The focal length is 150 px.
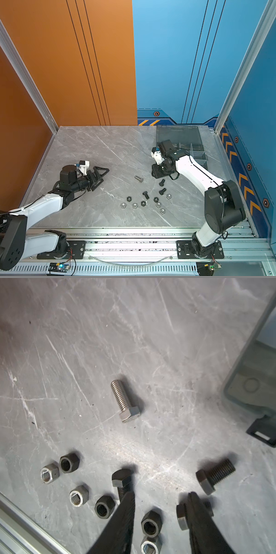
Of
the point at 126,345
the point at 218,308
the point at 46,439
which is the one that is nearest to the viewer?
the point at 218,308

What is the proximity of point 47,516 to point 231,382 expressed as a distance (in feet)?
1.109

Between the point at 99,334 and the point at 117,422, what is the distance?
0.369ft

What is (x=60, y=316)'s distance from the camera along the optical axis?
238mm

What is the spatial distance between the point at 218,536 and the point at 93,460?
8.05 inches

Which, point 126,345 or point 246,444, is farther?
point 126,345

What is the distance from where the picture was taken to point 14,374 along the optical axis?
0.937 feet

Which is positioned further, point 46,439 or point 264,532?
point 46,439

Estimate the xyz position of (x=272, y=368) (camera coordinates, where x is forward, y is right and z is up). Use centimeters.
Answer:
(13.6, 13.5, 4.5)

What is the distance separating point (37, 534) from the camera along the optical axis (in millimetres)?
329

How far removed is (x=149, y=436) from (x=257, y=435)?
0.119 meters

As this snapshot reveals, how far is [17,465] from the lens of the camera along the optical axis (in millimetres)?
303

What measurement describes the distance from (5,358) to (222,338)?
1.104 feet

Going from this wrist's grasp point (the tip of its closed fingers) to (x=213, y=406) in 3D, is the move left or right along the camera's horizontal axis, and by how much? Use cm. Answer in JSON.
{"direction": "right", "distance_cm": 7.3}

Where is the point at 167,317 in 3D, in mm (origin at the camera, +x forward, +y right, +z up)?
(177, 36, 109)

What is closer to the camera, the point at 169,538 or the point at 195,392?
the point at 195,392

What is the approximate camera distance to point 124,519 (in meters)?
0.074

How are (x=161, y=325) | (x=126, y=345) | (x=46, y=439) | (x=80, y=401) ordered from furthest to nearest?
(x=46, y=439), (x=80, y=401), (x=126, y=345), (x=161, y=325)

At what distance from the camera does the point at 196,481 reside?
0.595 ft

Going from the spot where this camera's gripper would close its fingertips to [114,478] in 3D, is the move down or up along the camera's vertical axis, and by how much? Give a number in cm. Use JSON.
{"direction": "down", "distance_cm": 2.4}

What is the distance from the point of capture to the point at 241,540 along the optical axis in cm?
16.6

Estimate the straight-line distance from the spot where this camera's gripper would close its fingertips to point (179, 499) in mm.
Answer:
117

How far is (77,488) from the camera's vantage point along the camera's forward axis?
0.807 ft

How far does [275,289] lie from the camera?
0.428 ft

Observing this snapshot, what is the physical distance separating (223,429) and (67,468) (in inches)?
8.67

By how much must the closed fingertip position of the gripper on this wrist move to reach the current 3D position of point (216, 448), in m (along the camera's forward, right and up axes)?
(0.074, 0.078, 0.013)

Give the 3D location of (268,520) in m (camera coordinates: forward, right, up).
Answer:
(0.153, 0.144, -0.108)
